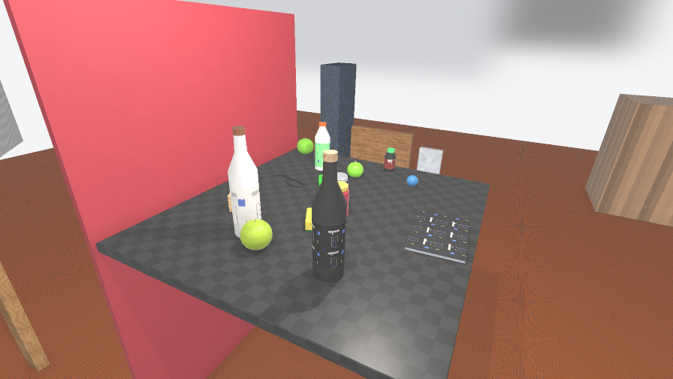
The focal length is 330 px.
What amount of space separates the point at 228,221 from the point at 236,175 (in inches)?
8.60

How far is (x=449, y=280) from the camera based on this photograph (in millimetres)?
782

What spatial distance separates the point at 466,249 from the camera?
0.880 meters

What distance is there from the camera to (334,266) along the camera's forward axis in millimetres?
747

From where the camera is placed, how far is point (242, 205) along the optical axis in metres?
0.876

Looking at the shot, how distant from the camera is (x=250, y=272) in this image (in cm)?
78.9

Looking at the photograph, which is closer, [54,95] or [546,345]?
[54,95]

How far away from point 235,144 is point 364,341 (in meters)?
0.543

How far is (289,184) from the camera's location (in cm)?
124.6

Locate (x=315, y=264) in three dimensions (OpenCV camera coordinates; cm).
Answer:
(-4.7, 17.0, 75.6)

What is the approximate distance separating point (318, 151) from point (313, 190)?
0.722 ft

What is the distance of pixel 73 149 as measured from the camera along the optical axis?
0.795 meters

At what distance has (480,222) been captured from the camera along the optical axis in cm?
103.4

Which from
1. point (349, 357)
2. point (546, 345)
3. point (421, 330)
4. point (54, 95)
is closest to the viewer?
point (349, 357)

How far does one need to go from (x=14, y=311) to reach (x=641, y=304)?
10.034 feet

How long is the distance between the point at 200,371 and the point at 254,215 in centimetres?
89.9

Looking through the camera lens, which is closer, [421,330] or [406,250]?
[421,330]

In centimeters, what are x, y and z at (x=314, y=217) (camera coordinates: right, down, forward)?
(-4.7, 6.0, 71.0)

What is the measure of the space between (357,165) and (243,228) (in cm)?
59.4

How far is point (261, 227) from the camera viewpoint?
2.765 feet

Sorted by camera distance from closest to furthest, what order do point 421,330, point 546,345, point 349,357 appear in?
1. point 349,357
2. point 421,330
3. point 546,345

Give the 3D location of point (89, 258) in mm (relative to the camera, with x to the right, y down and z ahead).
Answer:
(-1596, 443, 2149)

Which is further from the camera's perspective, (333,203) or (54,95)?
(54,95)
